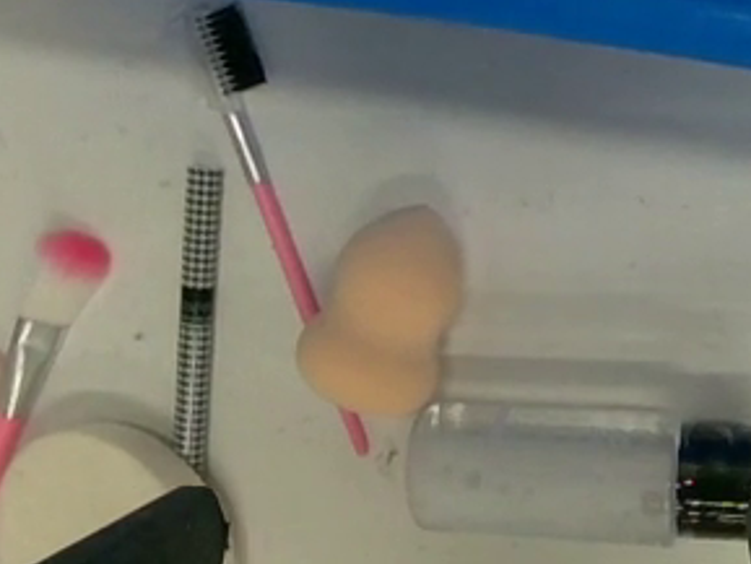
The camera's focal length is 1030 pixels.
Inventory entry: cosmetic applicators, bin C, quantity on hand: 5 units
Q: I'm wondering whether the sponge at pixel (x=380, y=302) is less wide than 1.9 cm. Answer yes or no.
A: no
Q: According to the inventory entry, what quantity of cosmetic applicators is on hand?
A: 5 units
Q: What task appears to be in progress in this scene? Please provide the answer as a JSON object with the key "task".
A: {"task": "handling or sorting makeup items"}
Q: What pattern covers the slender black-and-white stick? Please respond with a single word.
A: Checkered
Q: Quick question, how long is the sponge at pixel (x=380, y=302)? Reply in plain English.
A: The physical length of the sponge at pixel (x=380, y=302) comes to roughly 5.8 cm.
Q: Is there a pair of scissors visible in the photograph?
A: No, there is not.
